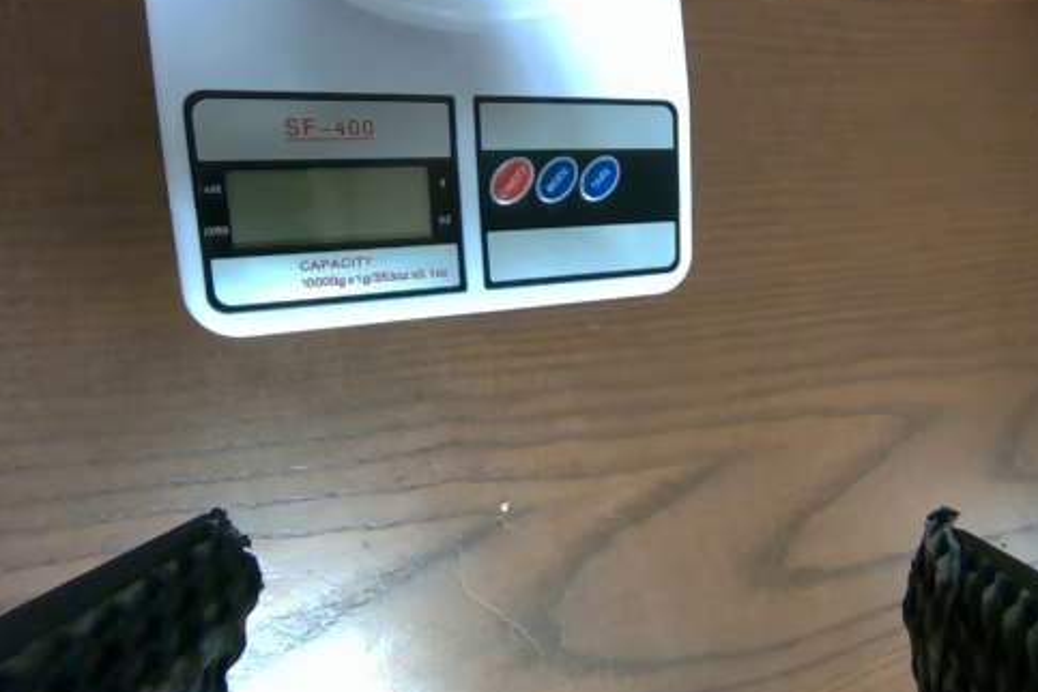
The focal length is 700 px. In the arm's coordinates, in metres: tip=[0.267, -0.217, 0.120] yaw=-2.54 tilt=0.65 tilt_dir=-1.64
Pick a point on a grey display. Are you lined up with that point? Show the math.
Grey display: at (327, 205)
Where the gripper would land if it went straight down: (400, 445)
Gap right in the picture ≈ -0.024 m
Gap up in the picture ≈ 0.067 m
Picture right, in the arm's axes = (cos(yaw), sin(yaw)) = (cos(-2.54), sin(-2.54)) = (-0.824, -0.566)
Picture up, in the arm's axes = (-sin(yaw), cos(yaw)) = (0.566, -0.824)
Move = gap right × picture right + gap up × picture up = -0.024 × (-0.824, -0.566) + 0.067 × (0.566, -0.824) = (0.058, -0.042) m
New position = tip + move = (0.267, -0.217) + (0.058, -0.042) = (0.325, -0.259) m
Distance to move = √(0.058² + (-0.042)²) = 0.072 m
Lined up (within 0.02 m)? 0.072 ≥ 0.02, so no
